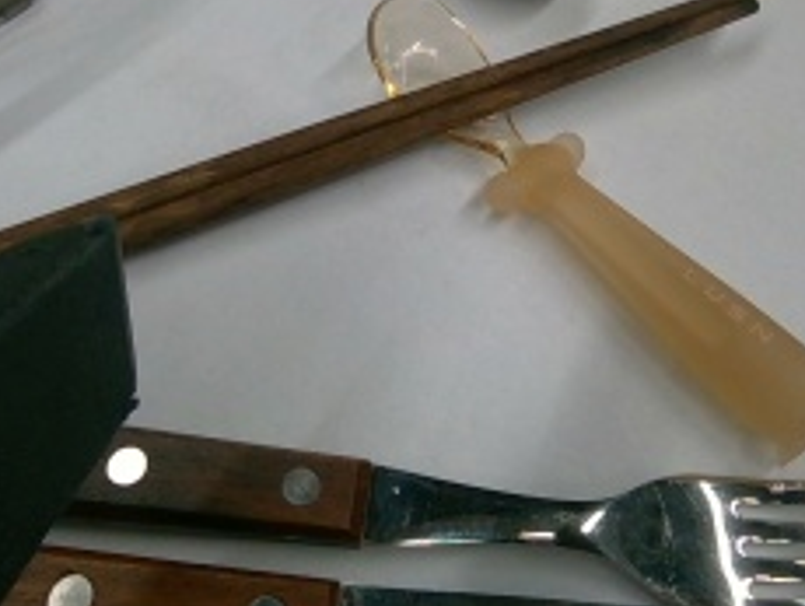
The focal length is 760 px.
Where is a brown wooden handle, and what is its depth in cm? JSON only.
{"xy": [271, 492], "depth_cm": 11.8}
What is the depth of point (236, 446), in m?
0.122
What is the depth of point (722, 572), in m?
0.120
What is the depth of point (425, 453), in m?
0.133
